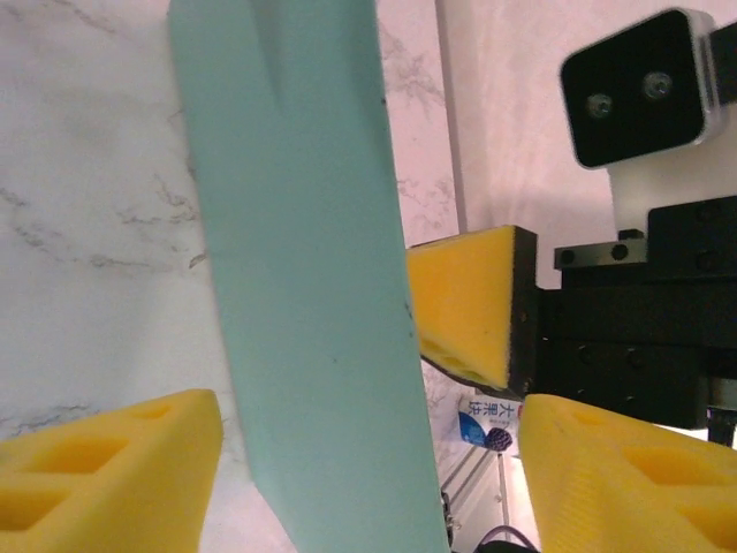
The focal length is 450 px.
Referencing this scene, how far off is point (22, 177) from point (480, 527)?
2.261ft

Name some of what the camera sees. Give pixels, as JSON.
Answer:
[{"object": "cover", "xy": [305, 265]}]

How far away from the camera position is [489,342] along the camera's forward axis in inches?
5.81

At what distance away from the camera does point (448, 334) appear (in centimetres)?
13.5

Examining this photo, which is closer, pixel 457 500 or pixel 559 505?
pixel 559 505

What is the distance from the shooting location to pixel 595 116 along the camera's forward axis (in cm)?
15.4

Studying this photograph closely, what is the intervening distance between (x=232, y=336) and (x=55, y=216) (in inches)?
4.42

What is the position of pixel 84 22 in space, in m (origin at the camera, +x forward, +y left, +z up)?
(0.232, 0.147, 0.131)

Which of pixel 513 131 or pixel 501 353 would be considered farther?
pixel 513 131

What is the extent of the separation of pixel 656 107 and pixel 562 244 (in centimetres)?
50.5

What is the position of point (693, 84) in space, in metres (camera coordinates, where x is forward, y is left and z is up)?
(0.132, -0.097, 0.056)

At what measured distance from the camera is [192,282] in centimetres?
27.7

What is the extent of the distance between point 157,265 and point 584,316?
223 mm

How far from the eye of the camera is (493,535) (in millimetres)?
690

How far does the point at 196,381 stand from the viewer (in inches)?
10.84

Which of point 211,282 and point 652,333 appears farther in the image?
point 211,282

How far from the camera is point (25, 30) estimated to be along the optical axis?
0.210 m

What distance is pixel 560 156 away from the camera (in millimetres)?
598
